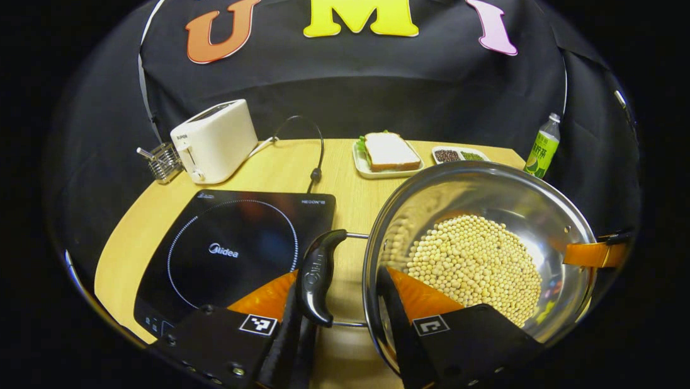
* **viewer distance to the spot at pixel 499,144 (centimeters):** 54
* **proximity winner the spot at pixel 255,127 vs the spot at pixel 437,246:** spot at pixel 437,246
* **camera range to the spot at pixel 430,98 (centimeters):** 48
